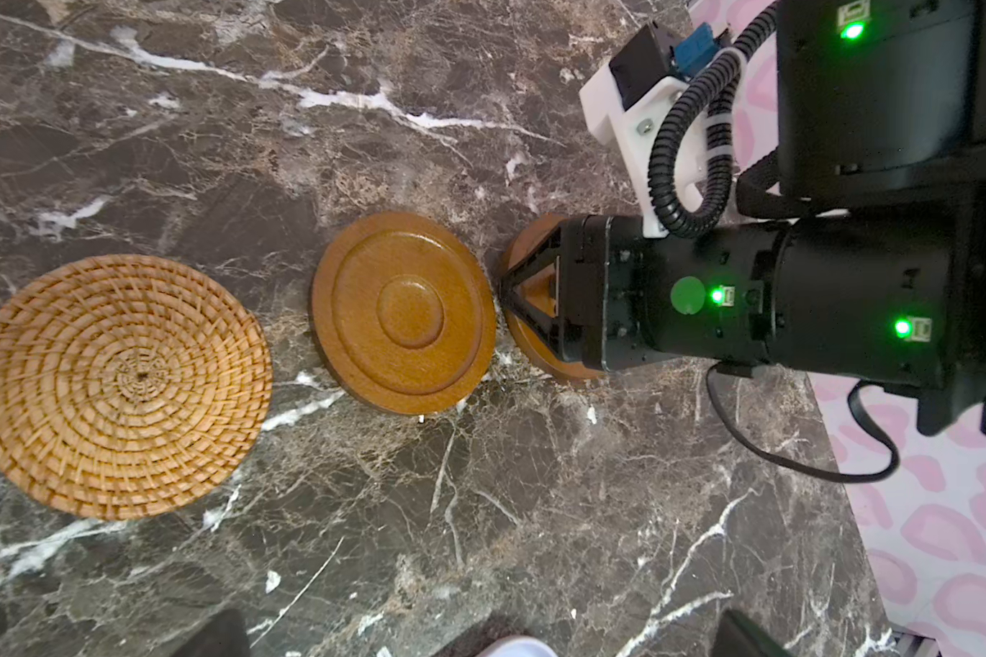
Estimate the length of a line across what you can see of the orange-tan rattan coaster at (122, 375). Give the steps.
Real size ≈ 10.6 cm
Opposite edges: (120, 255), (120, 519)
Apparent size = 519 - 255 = 264 px
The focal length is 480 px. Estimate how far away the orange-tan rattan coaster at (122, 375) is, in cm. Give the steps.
Distance = focal length · real size / apparent size = 480 · 10.6 / 264 = 19.3 cm
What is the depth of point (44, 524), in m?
0.19
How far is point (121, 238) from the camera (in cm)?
22.0
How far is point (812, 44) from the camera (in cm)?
14.3
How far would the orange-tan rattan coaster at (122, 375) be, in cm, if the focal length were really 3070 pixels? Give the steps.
Distance = focal length · real size / apparent size = 3070 · 10.6 / 264 = 123.3 cm
